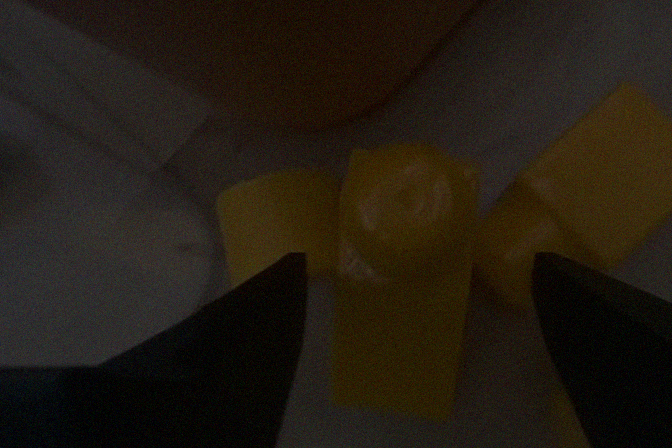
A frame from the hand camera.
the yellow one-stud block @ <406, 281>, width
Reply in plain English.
The physical width of the yellow one-stud block @ <406, 281> comes out to 3.0 cm.
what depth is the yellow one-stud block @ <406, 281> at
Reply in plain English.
The z-distance from the camera to the yellow one-stud block @ <406, 281> is 10.0 cm.
